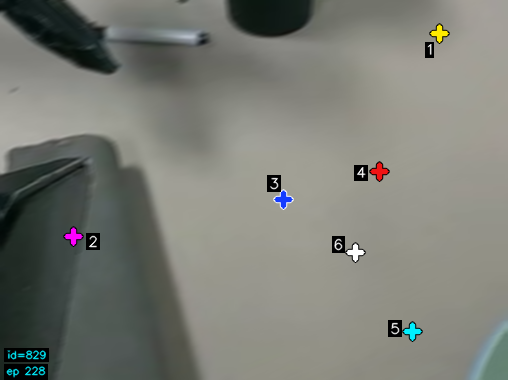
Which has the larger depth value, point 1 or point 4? point 1
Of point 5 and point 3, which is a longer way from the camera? point 3
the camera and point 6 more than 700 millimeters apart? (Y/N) N
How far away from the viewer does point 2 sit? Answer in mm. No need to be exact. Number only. 97
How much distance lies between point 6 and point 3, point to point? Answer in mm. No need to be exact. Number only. 45
